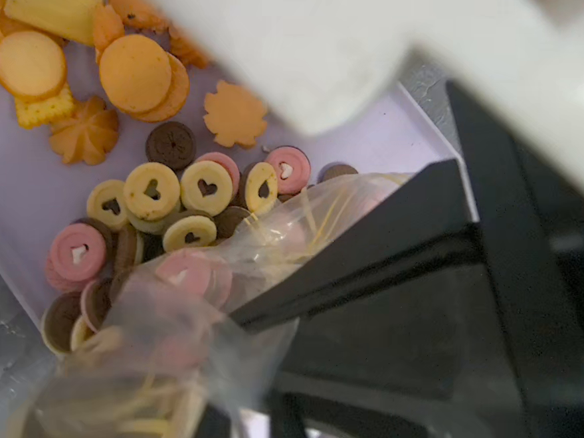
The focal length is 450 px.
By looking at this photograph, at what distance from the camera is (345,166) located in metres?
0.31

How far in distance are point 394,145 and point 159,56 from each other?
0.561 ft

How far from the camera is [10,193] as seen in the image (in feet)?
0.83

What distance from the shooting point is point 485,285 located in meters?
0.08

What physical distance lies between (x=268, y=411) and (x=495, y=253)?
0.05m

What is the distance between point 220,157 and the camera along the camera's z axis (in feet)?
0.85

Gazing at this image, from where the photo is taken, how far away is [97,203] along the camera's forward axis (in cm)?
26.0

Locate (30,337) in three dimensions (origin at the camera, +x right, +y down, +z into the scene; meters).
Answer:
(-0.152, 0.063, 0.251)

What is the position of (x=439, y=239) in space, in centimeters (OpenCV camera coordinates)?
(2.8, 0.3, 9.0)

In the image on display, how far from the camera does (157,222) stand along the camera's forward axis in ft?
0.81

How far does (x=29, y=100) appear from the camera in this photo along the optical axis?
24.3 centimetres

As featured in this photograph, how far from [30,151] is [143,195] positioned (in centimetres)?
8.5

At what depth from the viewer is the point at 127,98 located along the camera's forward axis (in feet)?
0.81

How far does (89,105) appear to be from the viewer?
26.2 centimetres

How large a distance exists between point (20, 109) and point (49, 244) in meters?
0.08

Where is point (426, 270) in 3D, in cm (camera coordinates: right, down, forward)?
(2.5, 0.9, 9.1)

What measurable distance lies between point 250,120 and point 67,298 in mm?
147
